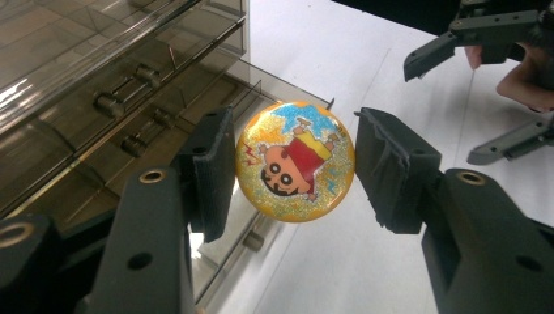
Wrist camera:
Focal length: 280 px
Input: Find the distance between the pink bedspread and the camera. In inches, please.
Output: Not in this picture
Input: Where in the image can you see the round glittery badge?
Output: column 295, row 161
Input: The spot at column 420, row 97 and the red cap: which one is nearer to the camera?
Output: Not in frame
